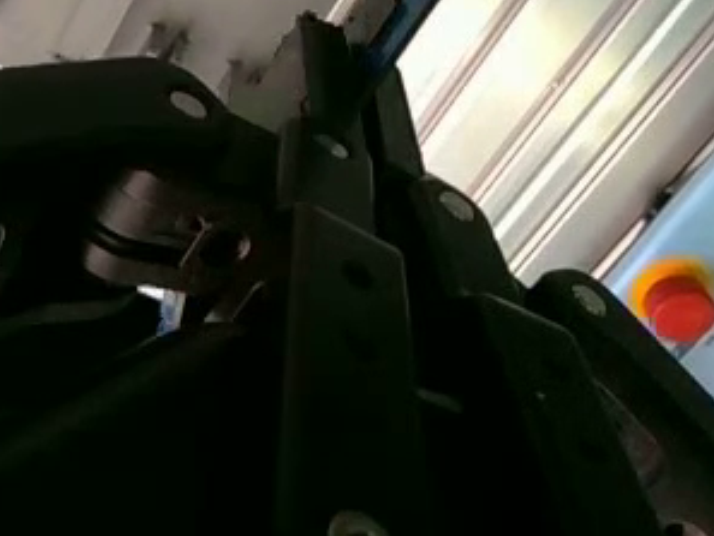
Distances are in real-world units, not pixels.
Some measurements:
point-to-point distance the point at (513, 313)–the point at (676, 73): 0.338 m
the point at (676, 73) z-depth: 0.413 m
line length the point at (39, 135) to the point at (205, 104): 0.027 m
